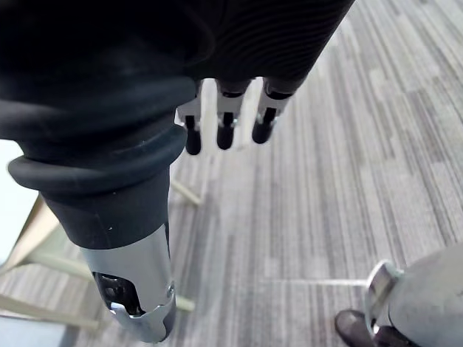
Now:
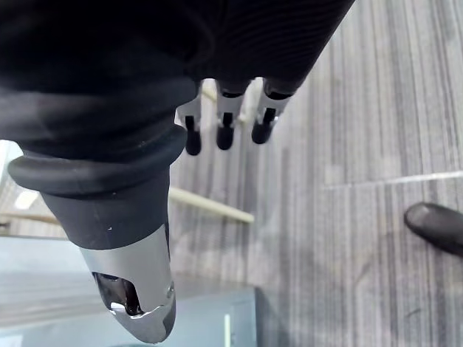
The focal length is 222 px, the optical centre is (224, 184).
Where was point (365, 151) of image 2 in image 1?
[299, 249]
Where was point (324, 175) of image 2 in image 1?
[264, 267]
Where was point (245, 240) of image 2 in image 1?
[182, 332]
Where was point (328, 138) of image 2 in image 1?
[270, 231]
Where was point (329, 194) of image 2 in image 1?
[267, 287]
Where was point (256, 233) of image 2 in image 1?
[195, 325]
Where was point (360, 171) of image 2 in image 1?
[295, 268]
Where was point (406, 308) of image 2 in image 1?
out of view
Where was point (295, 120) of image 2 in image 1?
[244, 210]
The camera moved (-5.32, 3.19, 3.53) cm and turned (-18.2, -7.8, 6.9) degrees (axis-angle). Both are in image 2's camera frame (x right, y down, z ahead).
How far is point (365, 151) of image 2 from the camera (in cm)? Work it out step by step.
Match in image 1: (299, 249)
Lens distortion: small
With the camera's turn undone = (299, 249) rotated by (18.2, 7.8, -6.9) degrees = (335, 167)
Disparity in x = 335 − 365 = -30 px
Pixels from centre = 335 − 224 = 111 px
Depth = (focal length × move right − pixels from centre × move ahead) / disparity = (222 × (-5.32) − 111 × 3.53) / (-30) = (-1181.04 − 391.83) / (-30) = -1572.87 / (-30) = 52.4 cm
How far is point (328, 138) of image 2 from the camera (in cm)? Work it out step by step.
Match in image 1: (270, 231)
Lens distortion: small
With the camera's turn undone = (270, 231) rotated by (18.2, 7.8, -6.9) degrees = (303, 152)
Disparity in x = 303 − 328 = -25 px
Pixels from centre = 303 − 224 = 79 px
Depth = (focal length × move right − pixels from centre × move ahead) / disparity = (222 × (-5.32) − 79 × 3.53) / (-25) = (-1181.04 − 278.87) / (-25) = -1459.91 / (-25) = 58.4 cm
